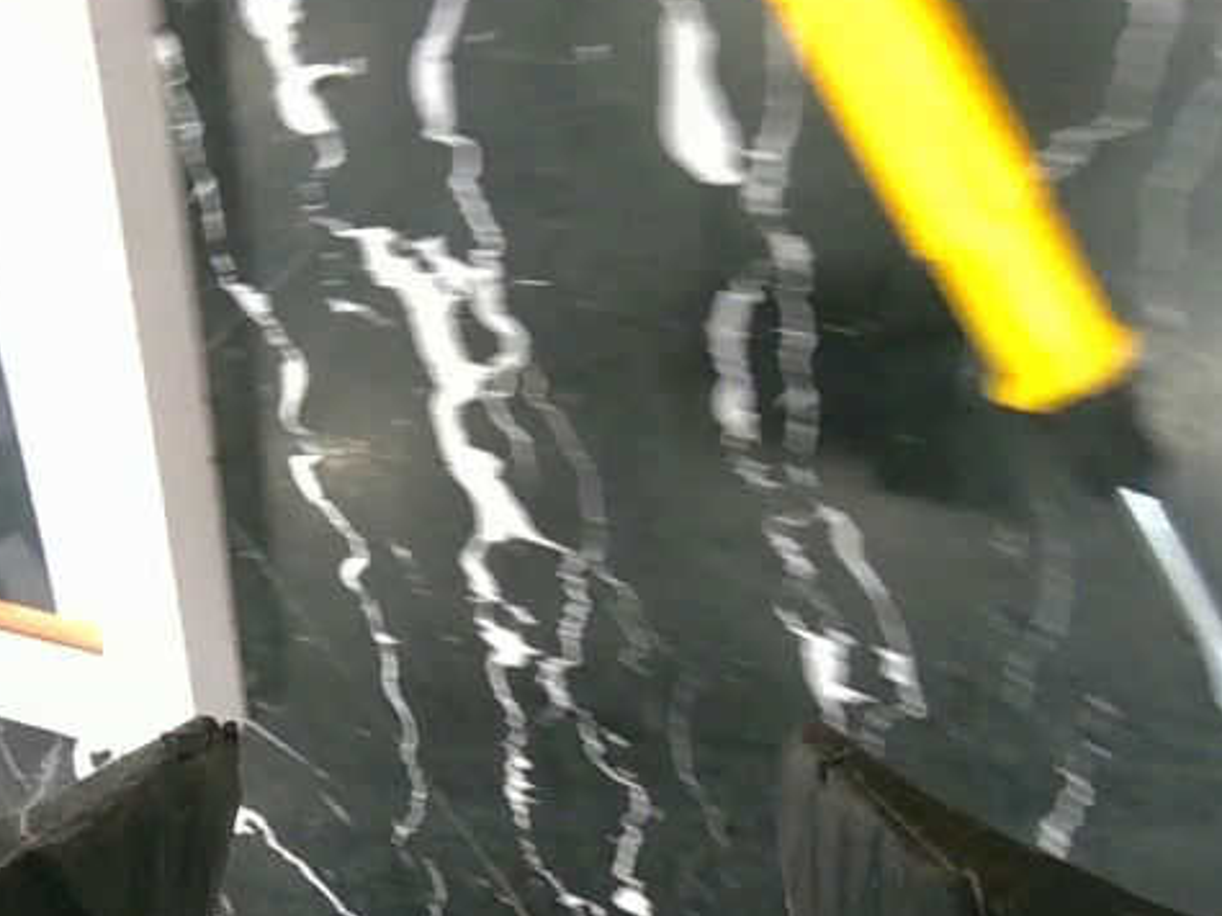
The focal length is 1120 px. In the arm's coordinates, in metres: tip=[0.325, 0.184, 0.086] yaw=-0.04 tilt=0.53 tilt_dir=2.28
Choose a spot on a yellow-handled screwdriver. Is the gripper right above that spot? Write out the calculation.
Yellow-handled screwdriver: at (886, 45)
Spot straight below the gripper: (652, 536)
Gap right in the picture ≈ 0.033 m
Gap up in the picture ≈ 0.083 m
Picture right, in the arm's axes = (cos(yaw), sin(yaw)) = (cos(-0.04), sin(-0.04)) = (0.999, -0.040)
Picture up, in the arm's axes = (-sin(yaw), cos(yaw)) = (0.040, 0.999)
Move = gap right × picture right + gap up × picture up = 0.033 × (0.999, -0.040) + 0.083 × (0.040, 0.999) = (0.036, 0.082) m
Target = tip + move = (0.325, 0.184) + (0.036, 0.082) = (0.361, 0.266) m
Length of the move = √(0.036² + 0.082²) = 0.090 m
Lined up (within 0.02 m)? 0.090 ≥ 0.02, so no
